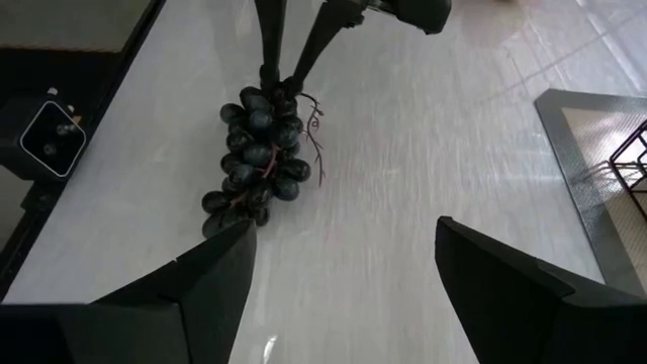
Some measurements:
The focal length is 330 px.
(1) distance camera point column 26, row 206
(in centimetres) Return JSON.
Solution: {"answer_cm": 23.3}
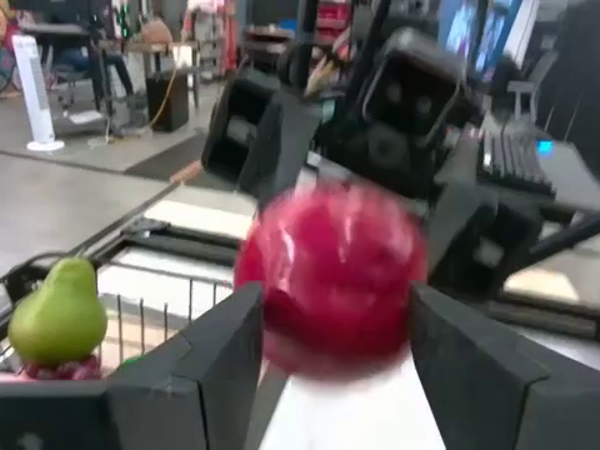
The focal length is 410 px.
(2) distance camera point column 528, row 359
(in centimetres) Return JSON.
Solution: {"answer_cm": 6.5}
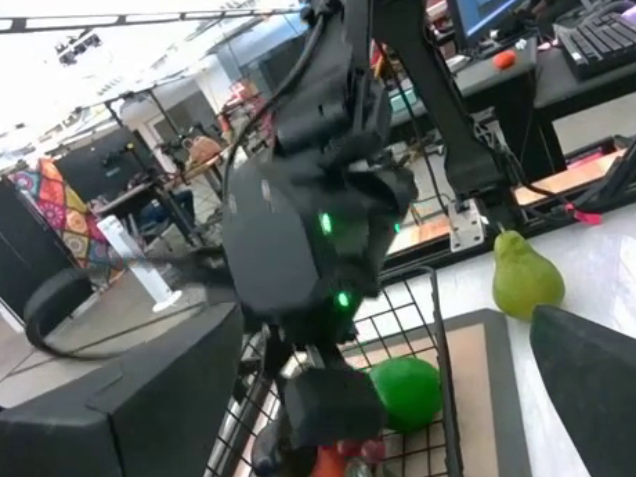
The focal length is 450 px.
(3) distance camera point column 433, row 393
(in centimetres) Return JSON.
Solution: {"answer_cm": 41.3}
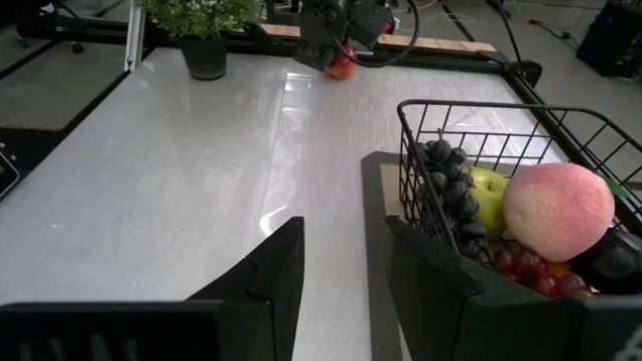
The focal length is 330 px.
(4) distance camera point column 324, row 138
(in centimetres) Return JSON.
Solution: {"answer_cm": 47.0}
